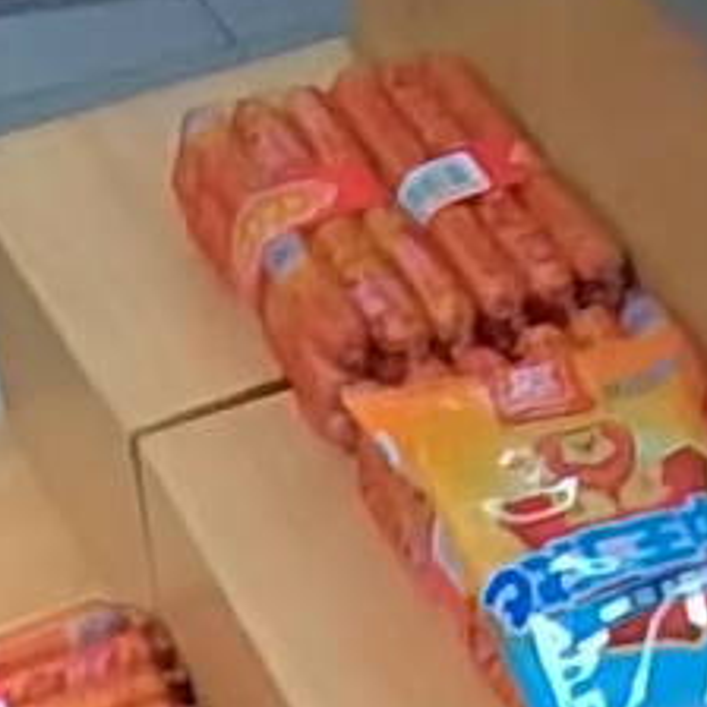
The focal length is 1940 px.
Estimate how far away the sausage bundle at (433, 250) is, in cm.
80.9
